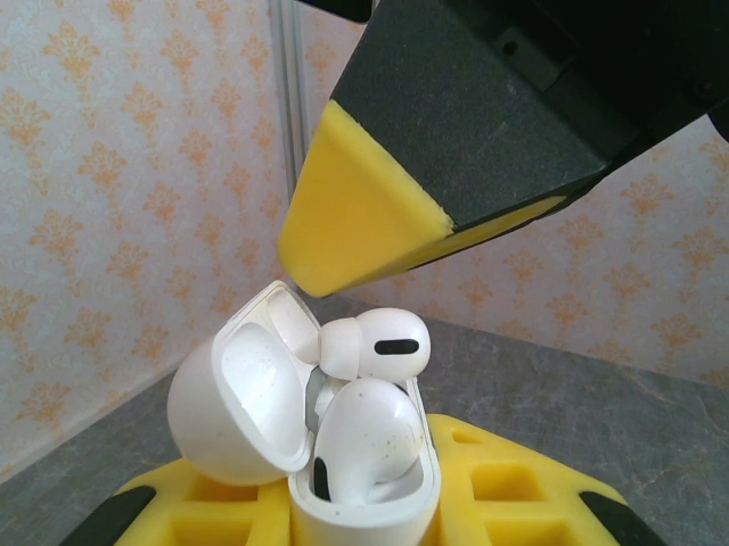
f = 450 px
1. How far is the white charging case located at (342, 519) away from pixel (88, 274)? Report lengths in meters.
0.583 m
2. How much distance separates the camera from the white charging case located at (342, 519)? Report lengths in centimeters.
6.0 cm
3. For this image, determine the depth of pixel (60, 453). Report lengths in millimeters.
494 mm
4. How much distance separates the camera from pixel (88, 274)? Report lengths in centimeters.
54.1 cm
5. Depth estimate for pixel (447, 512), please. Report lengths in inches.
2.5 in
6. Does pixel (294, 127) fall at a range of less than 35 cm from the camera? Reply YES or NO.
NO
